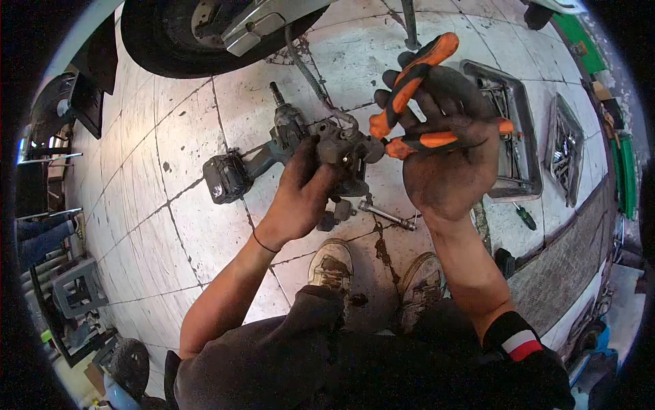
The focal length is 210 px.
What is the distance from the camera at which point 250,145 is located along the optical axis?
0.494 m

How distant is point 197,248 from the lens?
54.9 centimetres

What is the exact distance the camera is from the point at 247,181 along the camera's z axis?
45.5 centimetres

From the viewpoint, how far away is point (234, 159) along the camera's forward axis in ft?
1.443

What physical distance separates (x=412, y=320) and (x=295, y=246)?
0.353m

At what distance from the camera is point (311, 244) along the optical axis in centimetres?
51.6

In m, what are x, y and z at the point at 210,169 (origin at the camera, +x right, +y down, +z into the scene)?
(-0.303, -0.104, 0.432)

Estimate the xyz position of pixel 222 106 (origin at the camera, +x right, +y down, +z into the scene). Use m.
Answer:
(-0.323, -0.303, 0.480)

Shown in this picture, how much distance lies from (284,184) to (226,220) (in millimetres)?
387

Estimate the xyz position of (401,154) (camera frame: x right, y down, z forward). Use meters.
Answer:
(0.059, -0.054, 0.180)

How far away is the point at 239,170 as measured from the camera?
0.440 meters

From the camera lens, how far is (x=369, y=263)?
519 mm

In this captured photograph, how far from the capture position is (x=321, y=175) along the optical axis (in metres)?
0.204

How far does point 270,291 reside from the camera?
21.63 inches
